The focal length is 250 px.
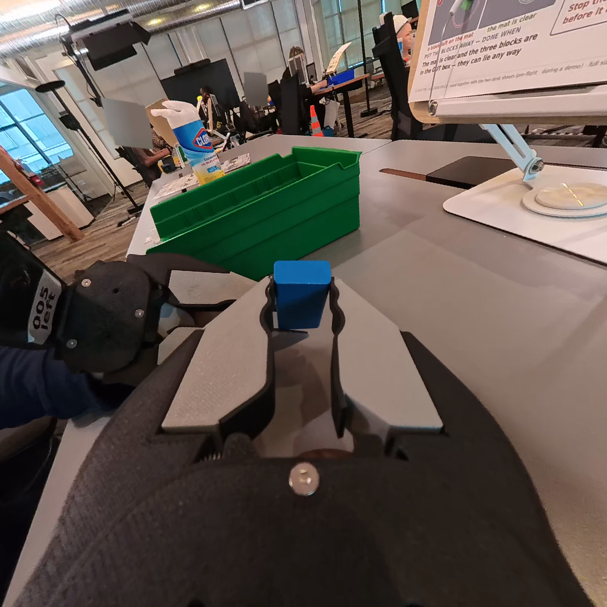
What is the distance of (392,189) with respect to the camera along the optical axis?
1.513 feet

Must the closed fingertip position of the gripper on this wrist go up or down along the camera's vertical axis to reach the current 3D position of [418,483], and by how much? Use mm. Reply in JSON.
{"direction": "down", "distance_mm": 49}

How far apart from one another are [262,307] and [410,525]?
0.081 meters

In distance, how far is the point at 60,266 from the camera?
11.087ft

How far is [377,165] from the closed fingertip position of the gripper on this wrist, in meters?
0.551

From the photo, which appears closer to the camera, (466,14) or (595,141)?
(466,14)

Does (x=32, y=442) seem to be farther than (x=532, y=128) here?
No

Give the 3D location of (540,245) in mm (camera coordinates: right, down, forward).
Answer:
(241, -59, 259)

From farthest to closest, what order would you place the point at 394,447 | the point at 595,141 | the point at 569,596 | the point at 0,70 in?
1. the point at 0,70
2. the point at 595,141
3. the point at 394,447
4. the point at 569,596

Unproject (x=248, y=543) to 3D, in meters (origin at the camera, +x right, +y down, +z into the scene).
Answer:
(-0.009, 0.039, 0.042)

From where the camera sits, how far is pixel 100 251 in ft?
11.009

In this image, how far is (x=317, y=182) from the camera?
1.021 ft

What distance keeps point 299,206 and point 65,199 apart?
588.2 centimetres

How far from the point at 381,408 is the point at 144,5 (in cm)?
699.6

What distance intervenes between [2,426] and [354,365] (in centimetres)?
38.6

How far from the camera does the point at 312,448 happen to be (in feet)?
0.579

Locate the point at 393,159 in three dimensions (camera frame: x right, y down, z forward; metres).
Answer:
(0.204, -0.328, 0.581)

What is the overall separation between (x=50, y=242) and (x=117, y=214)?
4.067ft

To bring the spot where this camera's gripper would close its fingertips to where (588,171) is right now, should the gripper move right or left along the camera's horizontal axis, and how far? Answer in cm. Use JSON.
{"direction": "right", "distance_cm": 36.2}

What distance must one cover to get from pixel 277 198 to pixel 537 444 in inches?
11.95

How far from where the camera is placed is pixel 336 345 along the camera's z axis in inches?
3.50

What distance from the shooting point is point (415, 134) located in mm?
1238

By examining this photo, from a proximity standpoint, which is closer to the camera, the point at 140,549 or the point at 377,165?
the point at 140,549

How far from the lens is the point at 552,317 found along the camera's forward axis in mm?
199

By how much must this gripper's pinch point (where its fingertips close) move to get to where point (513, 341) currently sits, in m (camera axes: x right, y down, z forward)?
(0.159, 0.043, 0.040)

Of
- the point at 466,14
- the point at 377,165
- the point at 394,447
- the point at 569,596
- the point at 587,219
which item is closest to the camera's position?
the point at 569,596

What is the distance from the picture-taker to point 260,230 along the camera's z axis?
31.3cm
